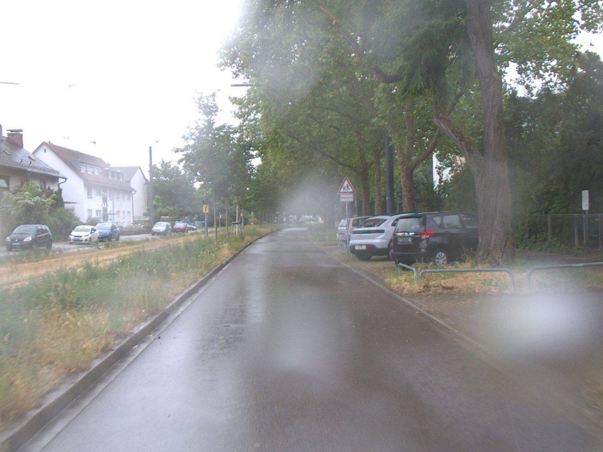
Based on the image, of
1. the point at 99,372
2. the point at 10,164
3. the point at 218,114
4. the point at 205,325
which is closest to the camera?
the point at 99,372

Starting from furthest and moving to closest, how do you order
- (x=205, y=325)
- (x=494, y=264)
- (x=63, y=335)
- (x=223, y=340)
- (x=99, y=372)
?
(x=494, y=264)
(x=205, y=325)
(x=223, y=340)
(x=63, y=335)
(x=99, y=372)

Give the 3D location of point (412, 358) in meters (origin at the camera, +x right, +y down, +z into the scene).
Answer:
(1.25, 1.42, 7.65)

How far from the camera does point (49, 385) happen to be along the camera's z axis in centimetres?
558

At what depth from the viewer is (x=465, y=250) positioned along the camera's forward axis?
16037mm

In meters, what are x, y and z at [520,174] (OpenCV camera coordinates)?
(8.35, -1.88, 25.80)

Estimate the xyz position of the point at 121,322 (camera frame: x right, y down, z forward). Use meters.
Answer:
(-2.26, 1.17, 8.54)

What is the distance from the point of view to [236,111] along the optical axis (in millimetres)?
47369

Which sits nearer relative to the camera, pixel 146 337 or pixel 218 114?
pixel 146 337

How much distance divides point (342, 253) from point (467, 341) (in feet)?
67.1

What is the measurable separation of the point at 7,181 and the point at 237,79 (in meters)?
40.0

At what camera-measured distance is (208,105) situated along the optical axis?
31.3 metres

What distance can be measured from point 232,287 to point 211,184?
1675 centimetres

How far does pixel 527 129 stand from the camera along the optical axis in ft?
92.3

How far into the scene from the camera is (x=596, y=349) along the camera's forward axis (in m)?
7.40

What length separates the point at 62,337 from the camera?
7772 mm

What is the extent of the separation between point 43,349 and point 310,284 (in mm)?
23520

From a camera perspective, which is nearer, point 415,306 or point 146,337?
point 146,337

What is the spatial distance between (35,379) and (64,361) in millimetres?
389

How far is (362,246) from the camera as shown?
24.9 meters

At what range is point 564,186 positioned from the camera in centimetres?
2228

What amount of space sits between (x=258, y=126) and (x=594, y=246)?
25.7 meters
